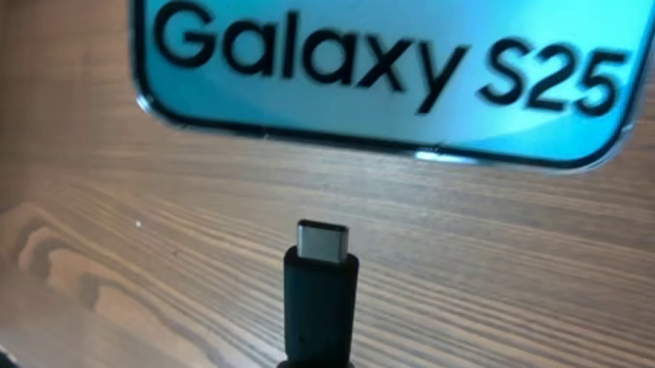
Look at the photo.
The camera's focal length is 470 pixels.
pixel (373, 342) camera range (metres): 0.319
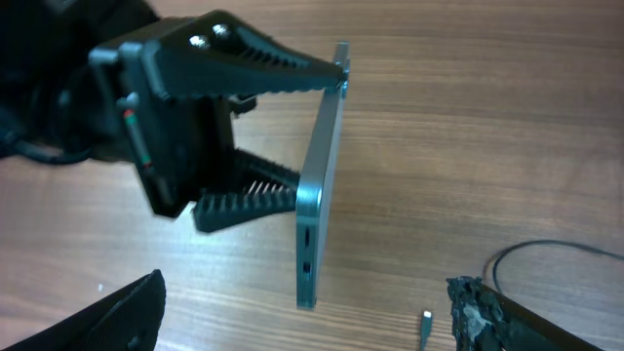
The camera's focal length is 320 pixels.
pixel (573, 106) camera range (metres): 0.446
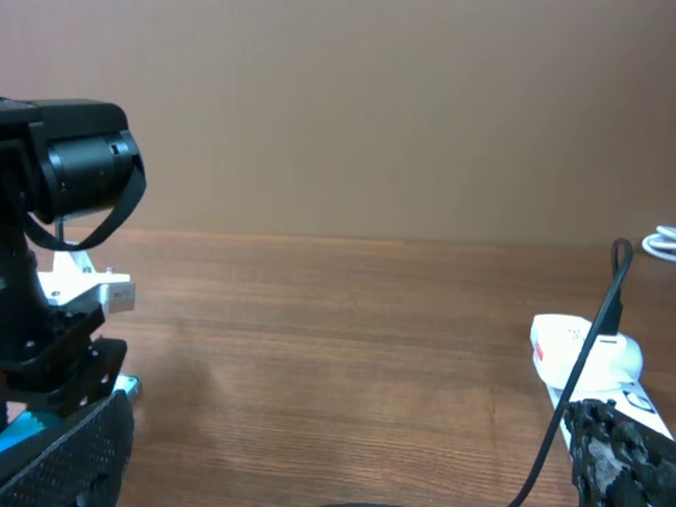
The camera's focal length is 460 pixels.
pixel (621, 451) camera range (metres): 0.076
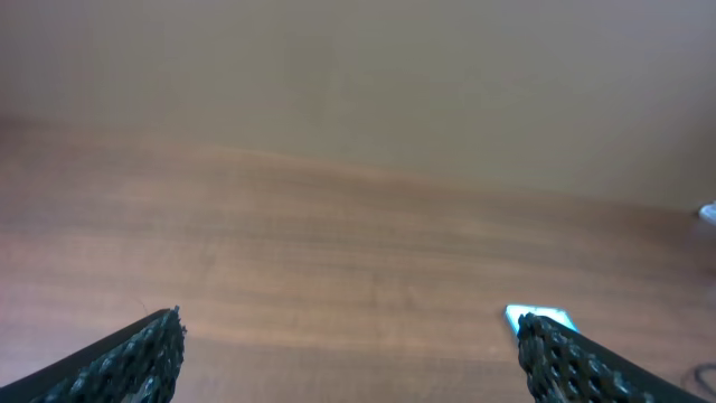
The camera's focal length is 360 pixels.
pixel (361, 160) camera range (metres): 0.649
